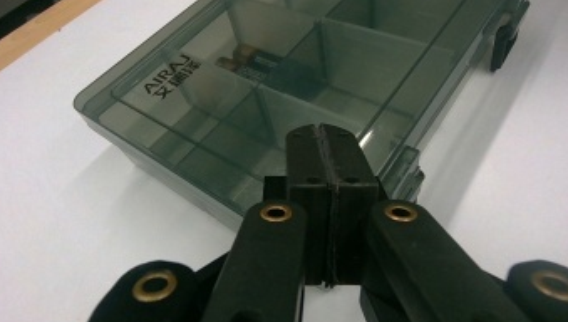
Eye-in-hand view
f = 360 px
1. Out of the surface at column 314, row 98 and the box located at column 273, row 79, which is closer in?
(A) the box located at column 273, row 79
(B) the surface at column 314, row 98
(A)
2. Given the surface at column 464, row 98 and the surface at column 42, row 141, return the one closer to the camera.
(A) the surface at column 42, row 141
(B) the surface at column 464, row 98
(B)
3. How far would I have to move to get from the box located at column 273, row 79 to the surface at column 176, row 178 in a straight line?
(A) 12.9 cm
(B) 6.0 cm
(B)
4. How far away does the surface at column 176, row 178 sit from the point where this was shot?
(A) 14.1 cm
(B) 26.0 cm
(A)
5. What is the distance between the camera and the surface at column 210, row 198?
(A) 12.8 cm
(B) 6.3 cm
(A)
